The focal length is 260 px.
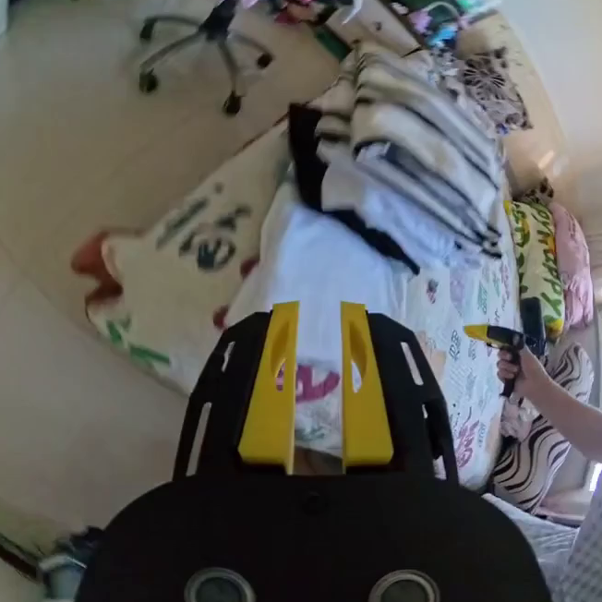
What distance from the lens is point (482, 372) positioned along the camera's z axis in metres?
0.630

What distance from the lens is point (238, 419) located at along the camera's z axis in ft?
0.230

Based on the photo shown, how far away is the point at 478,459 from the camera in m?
0.631

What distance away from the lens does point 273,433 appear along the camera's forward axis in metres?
0.067

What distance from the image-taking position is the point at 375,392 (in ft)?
0.248

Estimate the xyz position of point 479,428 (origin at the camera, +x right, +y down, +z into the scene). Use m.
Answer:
(0.543, 0.398, 0.621)

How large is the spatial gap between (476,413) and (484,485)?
498 mm

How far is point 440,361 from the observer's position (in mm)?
486

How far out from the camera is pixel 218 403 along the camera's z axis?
0.075 m

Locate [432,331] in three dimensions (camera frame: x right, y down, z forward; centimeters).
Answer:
(26.2, 6.2, 47.4)

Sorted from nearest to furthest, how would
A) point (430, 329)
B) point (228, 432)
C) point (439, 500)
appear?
point (439, 500) < point (228, 432) < point (430, 329)

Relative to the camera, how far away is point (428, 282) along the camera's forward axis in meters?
0.477

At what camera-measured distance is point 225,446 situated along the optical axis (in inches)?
2.48

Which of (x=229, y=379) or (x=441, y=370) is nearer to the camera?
(x=229, y=379)

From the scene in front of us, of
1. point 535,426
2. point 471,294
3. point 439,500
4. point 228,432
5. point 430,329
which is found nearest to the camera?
point 439,500

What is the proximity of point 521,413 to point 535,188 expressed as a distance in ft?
5.553

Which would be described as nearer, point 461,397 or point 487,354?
point 461,397

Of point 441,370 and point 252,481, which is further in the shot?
point 441,370

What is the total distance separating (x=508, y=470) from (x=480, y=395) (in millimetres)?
569

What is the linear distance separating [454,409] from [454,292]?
282 millimetres

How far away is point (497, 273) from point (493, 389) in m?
0.437

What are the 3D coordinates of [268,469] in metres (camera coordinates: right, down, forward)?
(-0.009, 0.045, 0.061)
